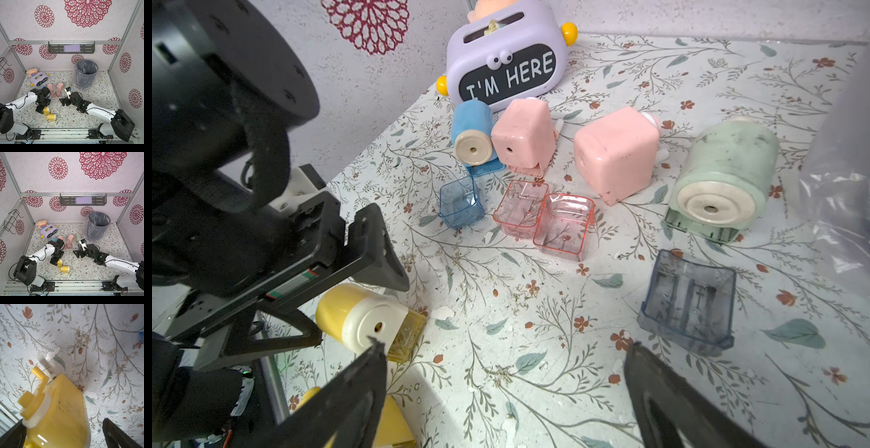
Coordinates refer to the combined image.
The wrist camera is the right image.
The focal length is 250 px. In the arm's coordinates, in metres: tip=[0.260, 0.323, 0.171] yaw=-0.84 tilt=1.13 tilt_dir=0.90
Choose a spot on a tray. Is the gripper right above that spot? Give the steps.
Tray: at (407, 337)
Spot straight below the gripper: (568, 394)
Gap right in the picture ≈ -0.156 m
Gap up in the picture ≈ 0.047 m
Picture right, in the arm's axes = (cos(yaw), sin(yaw)) = (cos(-0.84), sin(-0.84)) = (0.667, -0.745)
Picture up, in the arm's axes = (-sin(yaw), cos(yaw)) = (0.745, 0.667)
Move = gap right · picture right + gap up · picture up = -0.156 · (0.667, -0.745) + 0.047 · (0.745, 0.667) = (-0.069, 0.148) m
Goal = tip + move = (0.260, 0.323) + (-0.069, 0.148) = (0.191, 0.471) m
Distance to move = √((-0.069)² + 0.148²) = 0.163 m
Lined up (within 0.02 m)? 0.163 ≥ 0.02, so no
